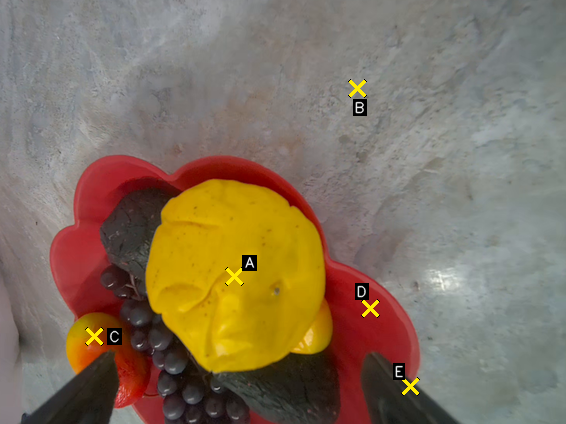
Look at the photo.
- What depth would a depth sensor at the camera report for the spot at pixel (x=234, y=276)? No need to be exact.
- Approx. 8 cm.
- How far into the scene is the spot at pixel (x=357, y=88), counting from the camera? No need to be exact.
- Approx. 14 cm.
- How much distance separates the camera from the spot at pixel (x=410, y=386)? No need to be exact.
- Approx. 8 cm.
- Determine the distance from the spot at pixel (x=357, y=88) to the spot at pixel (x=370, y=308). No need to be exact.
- Approx. 11 cm.
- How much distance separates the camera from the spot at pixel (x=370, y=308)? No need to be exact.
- Approx. 14 cm.
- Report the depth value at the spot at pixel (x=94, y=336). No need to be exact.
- Approx. 17 cm.
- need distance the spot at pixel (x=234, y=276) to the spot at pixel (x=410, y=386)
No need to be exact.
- Approx. 6 cm.
